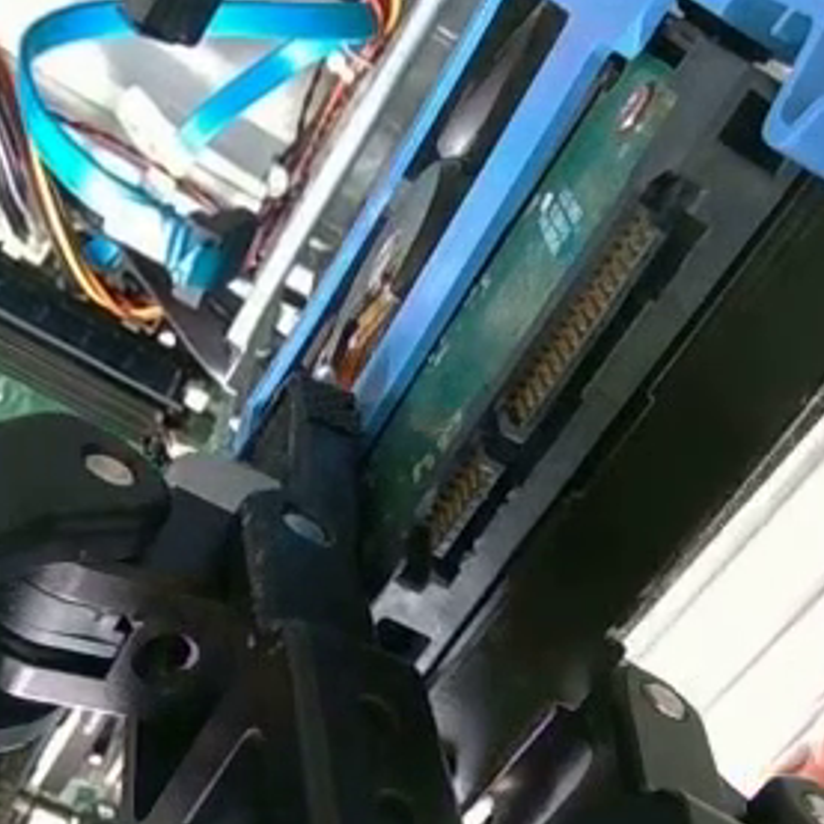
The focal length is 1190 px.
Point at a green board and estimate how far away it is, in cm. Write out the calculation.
Position in the image: (498, 322)
Opposite edges: (370, 522), (666, 65)
Apparent size = √((666 - 370)² + (522 - 65)²) = 544 px
True size ≈ 5.7 cm
Distance from the camera = focal length × true size / apparent size = 1190 × 5.7 / 544 = 12.5 cm
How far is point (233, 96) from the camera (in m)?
0.30
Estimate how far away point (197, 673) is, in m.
0.11
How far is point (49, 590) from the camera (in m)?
0.10
